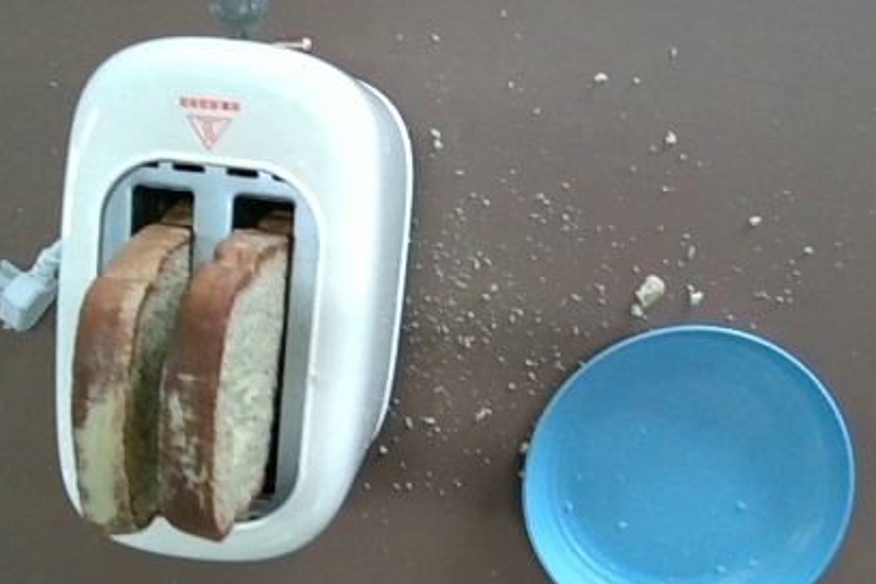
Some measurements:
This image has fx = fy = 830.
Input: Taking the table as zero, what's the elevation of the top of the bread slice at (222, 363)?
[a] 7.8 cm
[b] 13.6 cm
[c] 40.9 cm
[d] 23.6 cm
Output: [d]
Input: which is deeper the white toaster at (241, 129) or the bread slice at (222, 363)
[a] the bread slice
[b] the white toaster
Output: [b]
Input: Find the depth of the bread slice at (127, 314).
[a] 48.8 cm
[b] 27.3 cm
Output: [b]
